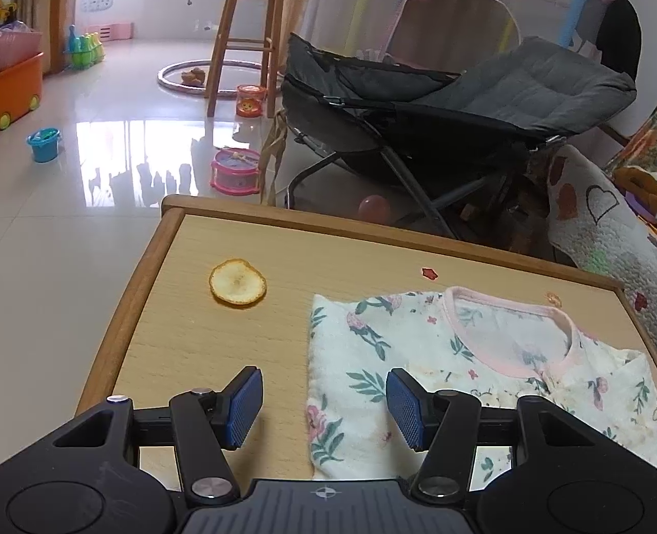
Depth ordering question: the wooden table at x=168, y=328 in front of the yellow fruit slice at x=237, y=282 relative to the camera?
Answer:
Yep
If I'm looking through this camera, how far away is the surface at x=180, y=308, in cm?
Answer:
22.7 centimeters
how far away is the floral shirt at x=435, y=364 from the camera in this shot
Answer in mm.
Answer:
228 millimeters
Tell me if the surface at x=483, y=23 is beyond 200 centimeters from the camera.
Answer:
Nope
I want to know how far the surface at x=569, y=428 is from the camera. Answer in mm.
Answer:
72 millimeters
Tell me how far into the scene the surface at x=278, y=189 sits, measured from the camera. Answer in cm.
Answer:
124.4 centimeters
